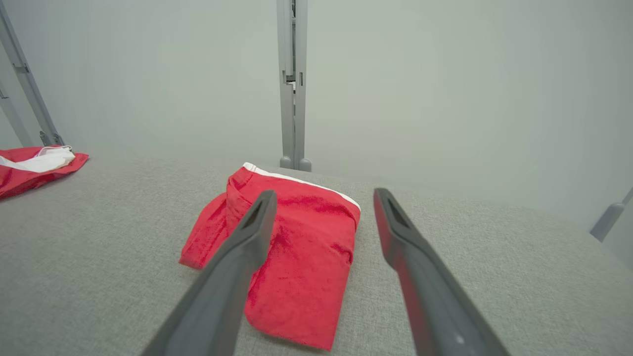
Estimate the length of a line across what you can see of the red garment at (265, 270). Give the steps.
Physical span ≈ 15.7 cm
Edge pixels: (249, 322), (295, 179)
Span in the image = √((295 − 249)² + (322 − 179)²) = 150 px
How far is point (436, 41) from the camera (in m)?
0.579
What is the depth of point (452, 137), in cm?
67.4
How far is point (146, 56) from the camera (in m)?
0.751
